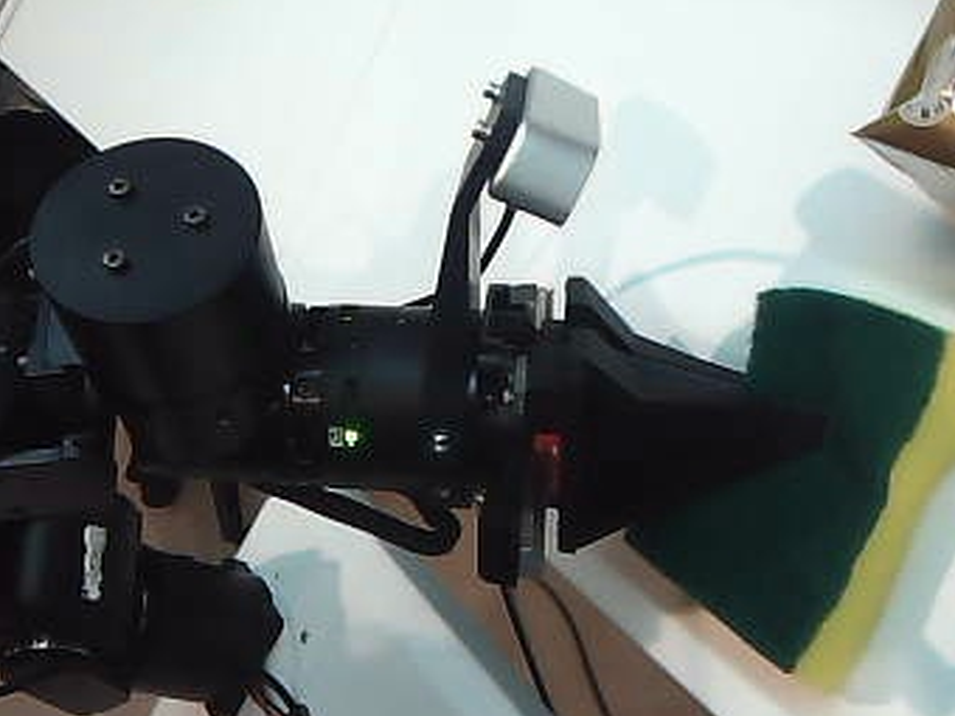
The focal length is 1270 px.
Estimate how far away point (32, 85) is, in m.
1.13
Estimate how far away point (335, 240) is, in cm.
64.3
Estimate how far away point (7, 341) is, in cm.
38.4
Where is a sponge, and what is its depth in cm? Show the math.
Position in the image: (796, 548)
Edge pixels: (728, 626), (900, 316)
Size in pixels = √((900 − 728)² + (626 − 316)²) = 355 px
Physical size ≈ 10.0 cm
Distance from the camera = focal length × physical size ÷ size in pixels = 1270 × 10.0 ÷ 355 = 35.8 cm
